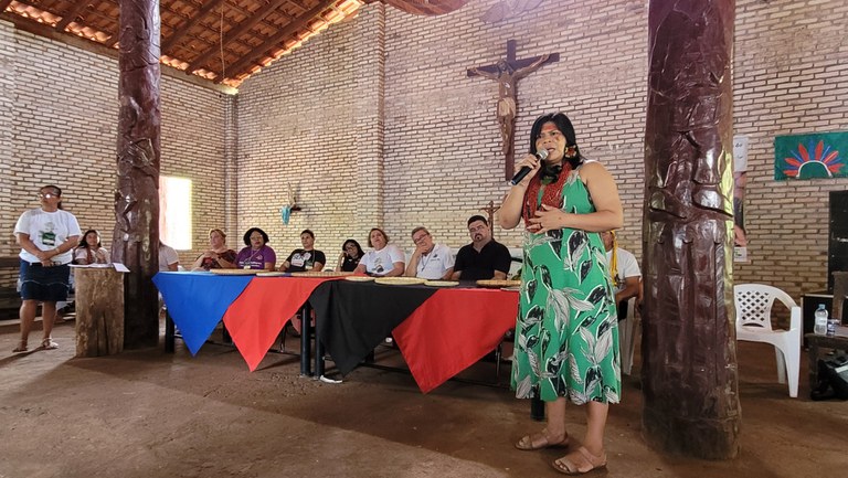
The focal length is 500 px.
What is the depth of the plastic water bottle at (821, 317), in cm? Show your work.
Opposite edges: (821, 303), (820, 334)
Actual span ~ 23.8 cm
Apparent span = sqrt((821 - 820)**2 + (334 - 303)**2) = 31 px
Depth = focal length * actual span / apparent span = 500 * 23.8 / 31 = 383.9 cm
